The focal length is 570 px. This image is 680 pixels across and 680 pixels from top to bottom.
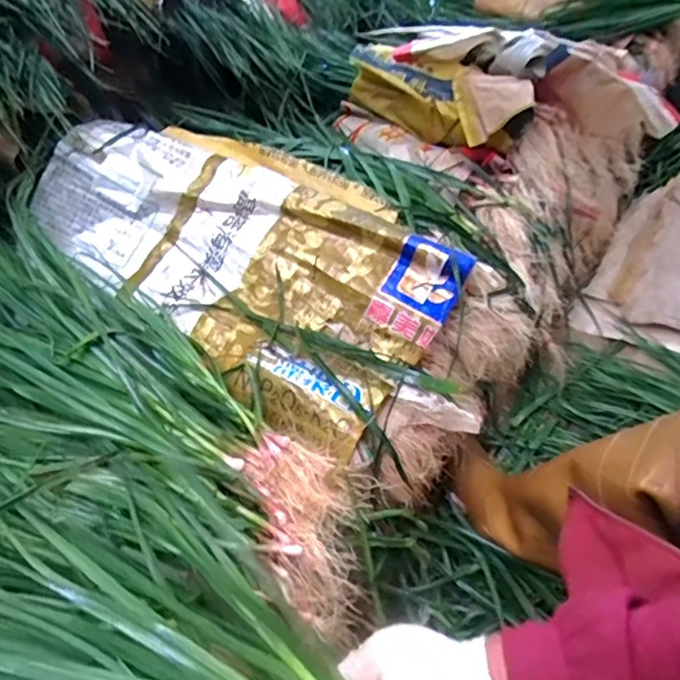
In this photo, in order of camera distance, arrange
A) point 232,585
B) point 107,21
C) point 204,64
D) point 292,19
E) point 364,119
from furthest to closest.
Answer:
point 292,19, point 364,119, point 204,64, point 107,21, point 232,585

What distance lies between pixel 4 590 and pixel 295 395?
0.343 metres

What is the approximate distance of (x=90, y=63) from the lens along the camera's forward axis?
2.455ft

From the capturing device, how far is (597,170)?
1107 millimetres

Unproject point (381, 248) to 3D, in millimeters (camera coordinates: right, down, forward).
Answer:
(57, -125, 773)

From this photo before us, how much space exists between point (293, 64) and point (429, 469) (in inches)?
31.78

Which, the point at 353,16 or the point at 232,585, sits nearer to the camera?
the point at 232,585

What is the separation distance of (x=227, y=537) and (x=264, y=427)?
5.24 inches

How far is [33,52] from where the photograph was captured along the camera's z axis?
2.390 feet

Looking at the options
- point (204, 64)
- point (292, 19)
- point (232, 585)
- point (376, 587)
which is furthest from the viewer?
point (292, 19)

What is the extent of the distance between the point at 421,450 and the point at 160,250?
46.6 cm

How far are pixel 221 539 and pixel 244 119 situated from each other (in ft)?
2.428

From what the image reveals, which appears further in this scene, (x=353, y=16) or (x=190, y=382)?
(x=353, y=16)

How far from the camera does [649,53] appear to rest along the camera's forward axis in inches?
58.63

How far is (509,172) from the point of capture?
3.191ft

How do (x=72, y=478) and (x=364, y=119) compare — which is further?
(x=364, y=119)

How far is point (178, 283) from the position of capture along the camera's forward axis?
78.4 centimetres

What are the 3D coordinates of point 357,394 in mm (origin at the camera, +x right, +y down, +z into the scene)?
(21, 66, 686)

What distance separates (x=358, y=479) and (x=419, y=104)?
0.686 m

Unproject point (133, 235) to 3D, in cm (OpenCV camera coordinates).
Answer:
(-30.4, -15.4, 83.5)

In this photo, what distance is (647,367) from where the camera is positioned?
0.988 metres

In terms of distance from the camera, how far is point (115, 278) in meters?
0.773

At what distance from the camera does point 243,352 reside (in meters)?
0.717
